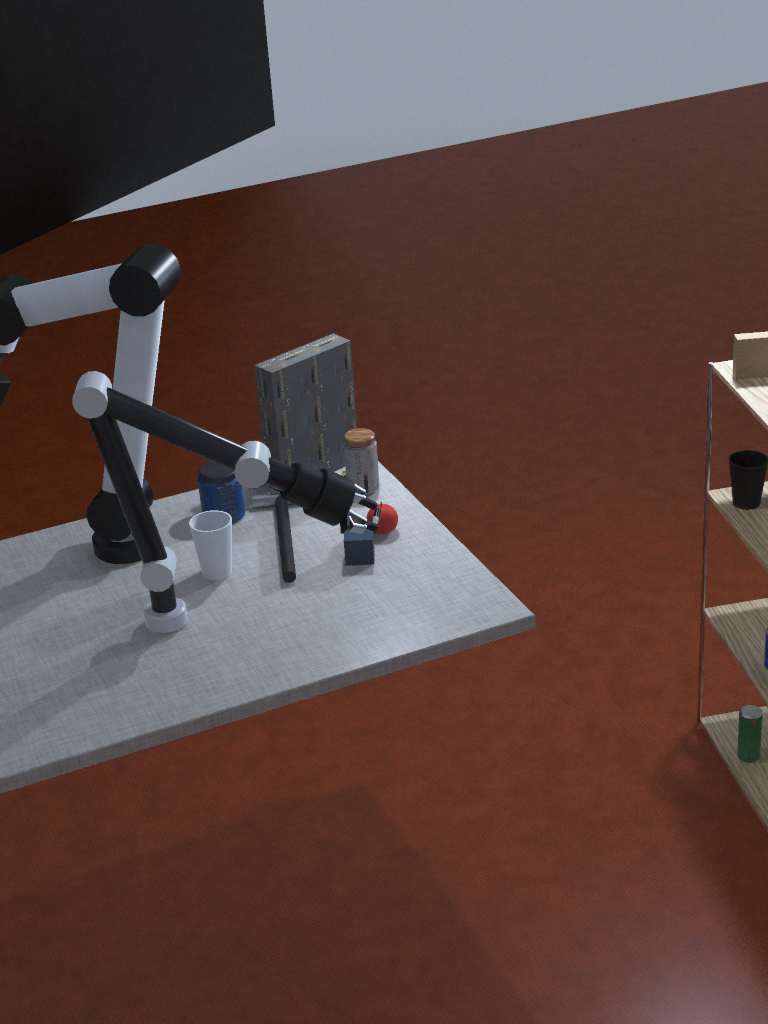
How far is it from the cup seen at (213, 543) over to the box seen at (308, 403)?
0.42 m.
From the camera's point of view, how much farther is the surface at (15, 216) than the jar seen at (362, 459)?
4.04 m.
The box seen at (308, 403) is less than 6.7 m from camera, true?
Yes.
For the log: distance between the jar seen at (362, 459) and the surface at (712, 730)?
1.31 m.
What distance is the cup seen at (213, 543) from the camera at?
3.15 m.
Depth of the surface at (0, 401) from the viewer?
3.22 m.
